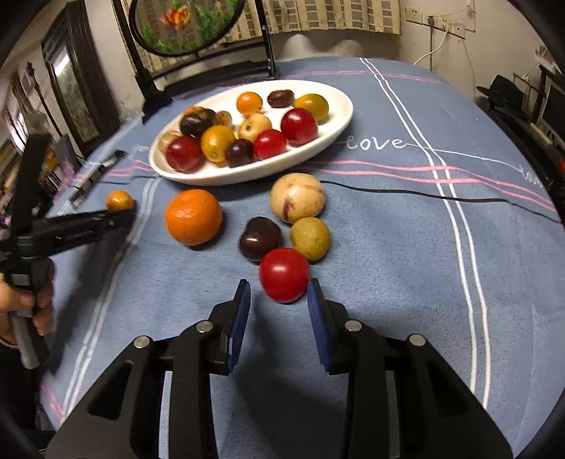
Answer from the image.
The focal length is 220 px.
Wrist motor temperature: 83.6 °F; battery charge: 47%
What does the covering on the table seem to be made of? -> It seems to be made of woven fabric.
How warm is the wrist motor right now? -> 83.6 °F
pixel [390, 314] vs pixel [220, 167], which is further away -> Pixel [220, 167]
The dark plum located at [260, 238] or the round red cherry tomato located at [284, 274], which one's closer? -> The round red cherry tomato
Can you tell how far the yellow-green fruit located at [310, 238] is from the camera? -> 13.1 cm
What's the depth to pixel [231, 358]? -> 6.5 cm
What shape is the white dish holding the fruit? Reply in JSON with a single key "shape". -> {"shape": "oval"}
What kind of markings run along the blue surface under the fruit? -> White, pink and black lines
